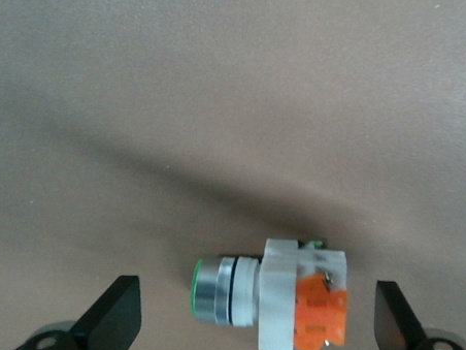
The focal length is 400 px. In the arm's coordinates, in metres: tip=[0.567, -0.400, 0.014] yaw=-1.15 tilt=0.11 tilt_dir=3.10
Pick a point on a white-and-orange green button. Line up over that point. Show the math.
White-and-orange green button: pixel (270, 294)
Where the gripper would land: (258, 303)
Offset right in the picture: about 0.005 m
Offset up in the picture: about 0.009 m
Picture right, in the arm's axes = (cos(yaw), sin(yaw)) = (cos(-1.15), sin(-1.15)) = (0.408, -0.913)
Picture up, in the arm's axes = (-sin(yaw), cos(yaw)) = (0.913, 0.408)
Move = offset right * picture right + offset up * picture up = 0.005 * (0.408, -0.913) + 0.009 * (0.913, 0.408) = (0.010, -0.001) m
Target = tip + move = (0.567, -0.400) + (0.010, -0.001) = (0.577, -0.401) m
Length of the move = sqrt(0.010^2 + (-0.001)^2) = 0.010 m
Lined up before moving (within 0.02 m)? 0.010 < 0.02, so yes
